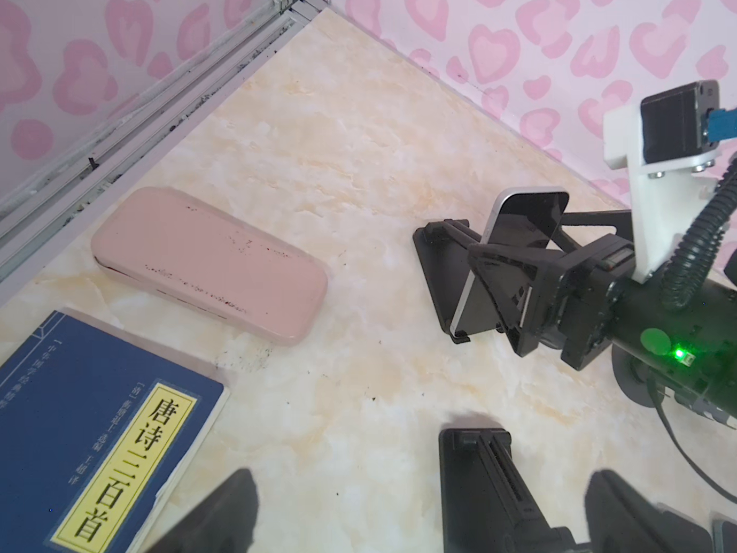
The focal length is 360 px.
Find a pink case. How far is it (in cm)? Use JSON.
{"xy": [169, 244], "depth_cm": 27.4}
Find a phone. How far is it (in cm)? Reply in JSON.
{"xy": [525, 217], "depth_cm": 27.8}
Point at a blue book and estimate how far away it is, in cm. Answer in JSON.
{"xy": [55, 465], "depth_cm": 21.8}
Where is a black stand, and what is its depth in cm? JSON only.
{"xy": [486, 547], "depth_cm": 29.4}
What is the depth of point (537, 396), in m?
0.378
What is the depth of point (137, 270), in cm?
26.0
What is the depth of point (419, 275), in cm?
38.3
